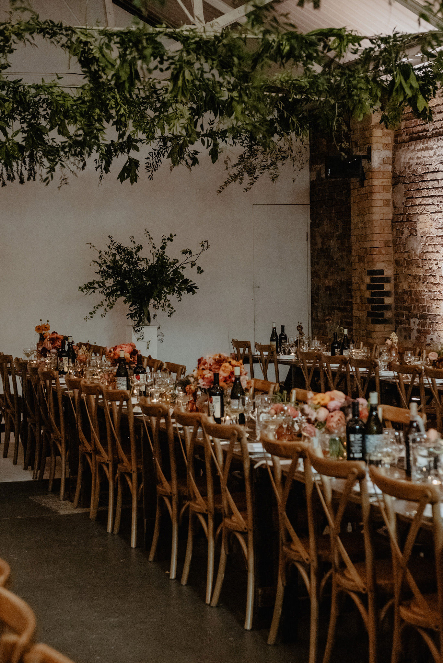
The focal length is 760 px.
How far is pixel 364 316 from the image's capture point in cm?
999

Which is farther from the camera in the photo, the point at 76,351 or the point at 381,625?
the point at 76,351

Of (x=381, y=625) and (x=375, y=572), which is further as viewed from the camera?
(x=381, y=625)

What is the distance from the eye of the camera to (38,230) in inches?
415

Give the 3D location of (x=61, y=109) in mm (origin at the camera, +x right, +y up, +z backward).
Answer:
(-1170, 1618, -5535)

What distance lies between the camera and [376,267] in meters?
9.74

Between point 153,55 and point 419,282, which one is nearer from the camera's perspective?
point 153,55

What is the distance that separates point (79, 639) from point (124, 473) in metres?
1.66

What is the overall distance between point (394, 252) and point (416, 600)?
743cm

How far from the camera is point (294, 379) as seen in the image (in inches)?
355

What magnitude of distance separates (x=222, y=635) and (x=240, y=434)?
3.16ft

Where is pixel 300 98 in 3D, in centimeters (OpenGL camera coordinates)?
(64, 190, -618)

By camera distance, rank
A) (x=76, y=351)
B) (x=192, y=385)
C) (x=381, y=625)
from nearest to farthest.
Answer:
1. (x=381, y=625)
2. (x=192, y=385)
3. (x=76, y=351)

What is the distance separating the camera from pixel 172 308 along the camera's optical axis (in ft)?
35.5

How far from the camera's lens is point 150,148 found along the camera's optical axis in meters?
11.0

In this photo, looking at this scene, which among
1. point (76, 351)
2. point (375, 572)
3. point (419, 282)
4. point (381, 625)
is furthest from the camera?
point (419, 282)

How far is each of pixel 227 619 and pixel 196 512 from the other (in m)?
0.60

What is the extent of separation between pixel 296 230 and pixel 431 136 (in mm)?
3402

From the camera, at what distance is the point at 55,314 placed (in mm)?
10664

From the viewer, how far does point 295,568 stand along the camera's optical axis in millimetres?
3523

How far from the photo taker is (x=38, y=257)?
415 inches

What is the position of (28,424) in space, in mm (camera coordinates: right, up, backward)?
(-1877, -904, -7363)

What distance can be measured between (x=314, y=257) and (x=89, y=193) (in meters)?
3.59
